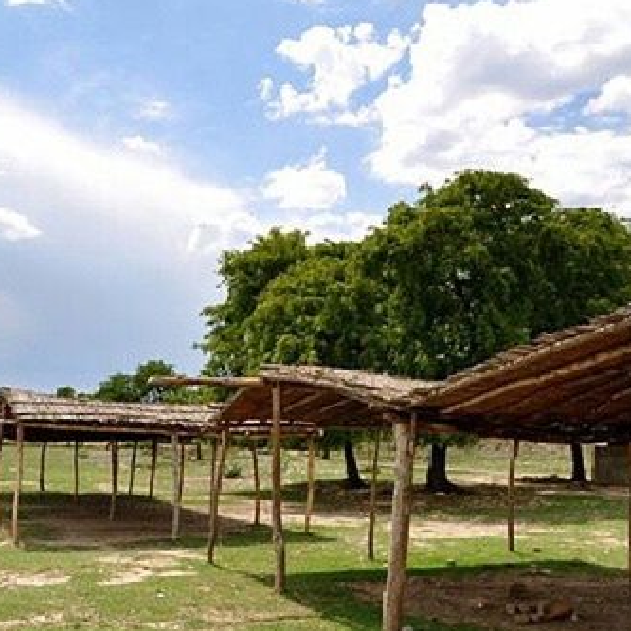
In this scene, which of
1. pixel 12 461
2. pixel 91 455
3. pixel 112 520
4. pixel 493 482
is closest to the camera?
pixel 112 520

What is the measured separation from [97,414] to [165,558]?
12.3ft

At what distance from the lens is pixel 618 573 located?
14.0m

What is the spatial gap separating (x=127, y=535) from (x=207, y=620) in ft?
27.6

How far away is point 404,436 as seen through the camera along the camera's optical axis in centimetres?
970

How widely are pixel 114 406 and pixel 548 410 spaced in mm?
10251

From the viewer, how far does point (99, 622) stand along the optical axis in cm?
1008

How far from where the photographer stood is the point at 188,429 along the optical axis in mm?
18237

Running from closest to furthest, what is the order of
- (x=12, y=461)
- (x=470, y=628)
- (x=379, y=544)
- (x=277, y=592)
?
(x=470, y=628) < (x=277, y=592) < (x=379, y=544) < (x=12, y=461)

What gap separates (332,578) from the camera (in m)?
13.3

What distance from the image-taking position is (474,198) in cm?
2735

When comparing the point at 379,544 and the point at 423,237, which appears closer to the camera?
the point at 379,544

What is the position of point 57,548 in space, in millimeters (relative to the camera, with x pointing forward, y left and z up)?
(16073, 3976, -3604)

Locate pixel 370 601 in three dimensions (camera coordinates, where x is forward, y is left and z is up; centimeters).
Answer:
(1162, -62, -325)

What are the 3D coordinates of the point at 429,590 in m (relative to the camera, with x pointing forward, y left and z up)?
(12.42, -1.38, -3.35)

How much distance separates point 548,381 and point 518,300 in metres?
18.4

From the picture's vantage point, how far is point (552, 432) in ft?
42.0

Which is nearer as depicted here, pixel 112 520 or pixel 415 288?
pixel 112 520

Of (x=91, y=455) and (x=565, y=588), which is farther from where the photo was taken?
(x=91, y=455)

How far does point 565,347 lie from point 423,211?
19.7 meters

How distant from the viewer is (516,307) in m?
26.1

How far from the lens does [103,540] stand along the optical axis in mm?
17248

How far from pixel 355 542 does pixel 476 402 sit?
874 centimetres
